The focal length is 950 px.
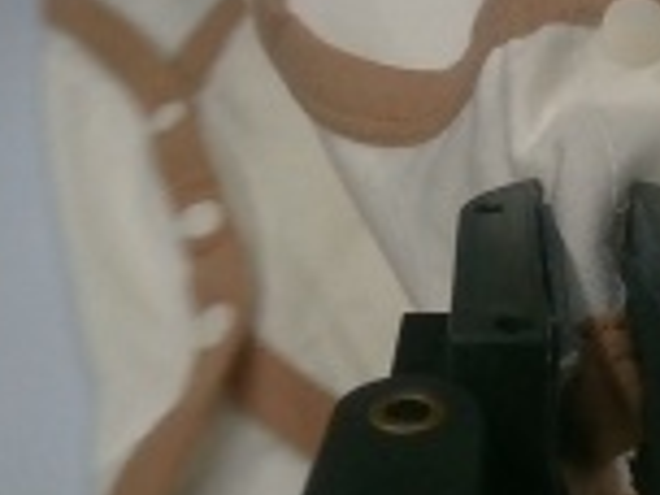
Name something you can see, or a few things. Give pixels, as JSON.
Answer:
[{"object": "white snap", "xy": [636, 28]}]

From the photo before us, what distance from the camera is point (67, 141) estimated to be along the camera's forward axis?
0.220 metres

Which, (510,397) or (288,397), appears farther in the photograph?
(288,397)

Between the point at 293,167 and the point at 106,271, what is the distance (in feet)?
0.141

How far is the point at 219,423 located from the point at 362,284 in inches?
1.47

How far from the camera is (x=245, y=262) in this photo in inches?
7.48

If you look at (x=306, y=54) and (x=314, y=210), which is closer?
(x=314, y=210)

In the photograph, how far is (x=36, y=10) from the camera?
25.2cm

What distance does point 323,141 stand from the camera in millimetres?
206

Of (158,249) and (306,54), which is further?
(306,54)

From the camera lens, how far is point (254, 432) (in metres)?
0.173

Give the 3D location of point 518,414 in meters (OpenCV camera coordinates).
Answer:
(0.016, 0.014, 0.076)

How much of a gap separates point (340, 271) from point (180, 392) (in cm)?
3.8

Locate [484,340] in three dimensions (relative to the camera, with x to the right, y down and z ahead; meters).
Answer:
(0.013, 0.008, 0.076)

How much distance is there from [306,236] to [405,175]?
24 millimetres

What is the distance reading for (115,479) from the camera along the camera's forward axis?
0.553 ft

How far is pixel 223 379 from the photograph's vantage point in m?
0.175

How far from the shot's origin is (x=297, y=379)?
17.6 cm
